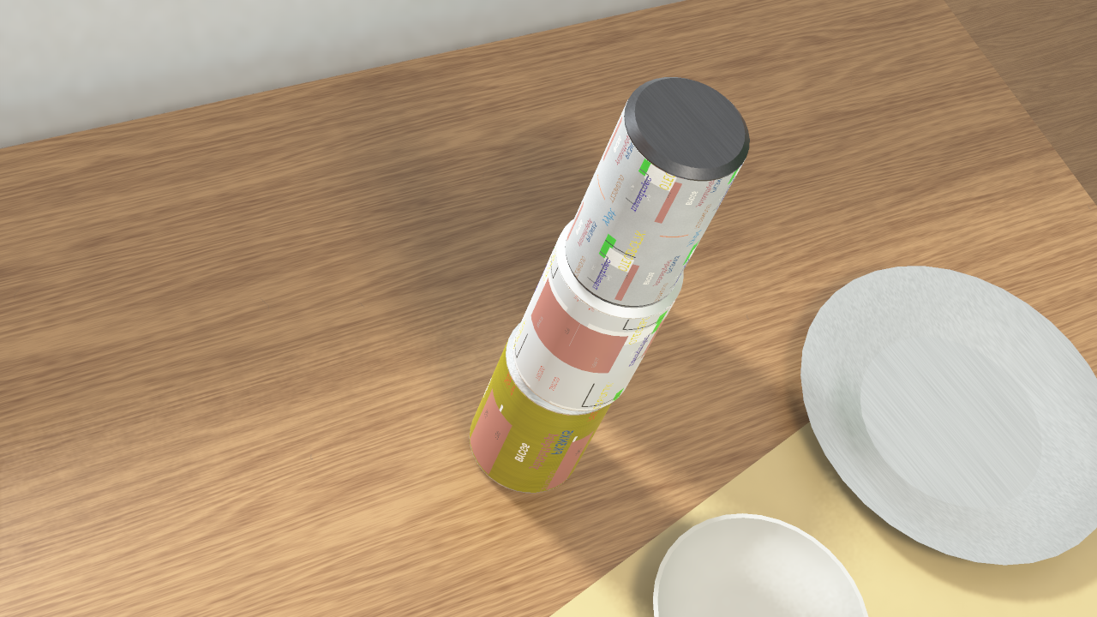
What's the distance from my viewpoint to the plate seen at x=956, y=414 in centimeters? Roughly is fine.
Roughly 125 cm.
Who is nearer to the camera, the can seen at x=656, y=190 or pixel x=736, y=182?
The can seen at x=656, y=190.
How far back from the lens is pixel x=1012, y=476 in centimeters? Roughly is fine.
Roughly 123 cm.
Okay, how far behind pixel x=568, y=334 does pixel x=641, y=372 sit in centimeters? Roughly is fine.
Roughly 23 cm.
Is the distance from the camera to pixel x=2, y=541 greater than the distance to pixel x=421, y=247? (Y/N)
N.
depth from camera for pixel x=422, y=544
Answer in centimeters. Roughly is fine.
Roughly 109 cm.
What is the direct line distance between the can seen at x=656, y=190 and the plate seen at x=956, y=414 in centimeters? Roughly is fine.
Roughly 47 cm.
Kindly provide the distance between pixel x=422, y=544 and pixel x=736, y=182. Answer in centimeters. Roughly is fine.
Roughly 40 cm.
